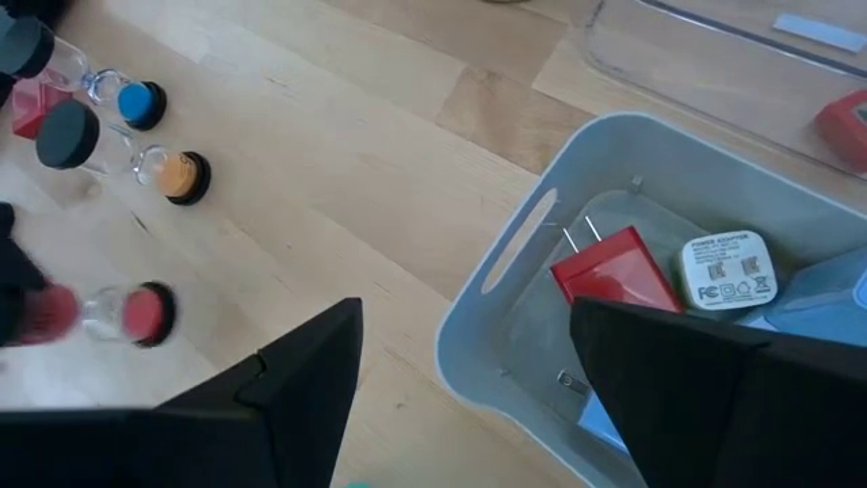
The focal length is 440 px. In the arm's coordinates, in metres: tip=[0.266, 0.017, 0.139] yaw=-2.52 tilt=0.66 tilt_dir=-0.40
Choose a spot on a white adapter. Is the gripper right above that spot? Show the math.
White adapter: at (725, 266)
Going straight down, the gripper lands at: (551, 323)
Error right in the picture ≈ 0.078 m
Error up in the picture ≈ 0.024 m
Picture right, in the arm's axes = (cos(yaw), sin(yaw)) = (cos(-2.52), sin(-2.52)) = (-0.813, -0.582)
Picture up, in the arm's axes = (-sin(yaw), cos(yaw)) = (0.582, -0.813)
Move = error right * picture right + error up * picture up = 0.078 * (-0.813, -0.582) + 0.024 * (0.582, -0.813) = (-0.049, -0.065) m
Goal = tip + move = (0.266, 0.017) + (-0.049, -0.065) = (0.217, -0.048) m
Distance to move = sqrt((-0.049)^2 + (-0.065)^2) = 0.081 m
Lined up (within 0.02 m)? 0.081 >= 0.02, so no
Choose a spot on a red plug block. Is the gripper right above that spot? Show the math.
Red plug block: at (617, 273)
Going straight down, the gripper lands at: (551, 323)
Error right in the picture ≈ 0.035 m
Error up in the picture ≈ 0.024 m
Picture right, in the arm's axes = (cos(yaw), sin(yaw)) = (cos(-2.52), sin(-2.52)) = (-0.813, -0.582)
Picture up, in the arm's axes = (-sin(yaw), cos(yaw)) = (0.582, -0.813)
Move = error right * picture right + error up * picture up = 0.035 * (-0.813, -0.582) + 0.024 * (0.582, -0.813) = (-0.014, -0.040) m
Goal = tip + move = (0.266, 0.017) + (-0.014, -0.040) = (0.252, -0.023) m
Distance to move = sqrt((-0.014)^2 + (-0.040)^2) = 0.042 m
Lined up (within 0.02 m)? 0.042 >= 0.02, so no
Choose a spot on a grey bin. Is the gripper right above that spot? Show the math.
Grey bin: at (515, 273)
Going straight down, the gripper lands at: (551, 323)
Error right in the picture ≈ -0.014 m
Error up in the picture ≈ 0.026 m
Picture right, in the arm's axes = (cos(yaw), sin(yaw)) = (cos(-2.52), sin(-2.52)) = (-0.813, -0.582)
Picture up, in the arm's axes = (-sin(yaw), cos(yaw)) = (0.582, -0.813)
Move = error right * picture right + error up * picture up = -0.014 * (-0.813, -0.582) + 0.026 * (0.582, -0.813) = (0.027, -0.013) m
Goal = tip + move = (0.266, 0.017) + (0.027, -0.013) = (0.293, 0.004) m
Distance to move = sqrt(0.027^2 + (-0.013)^2) = 0.030 m
Lined up (within 0.02 m)? 0.030 >= 0.02, so no
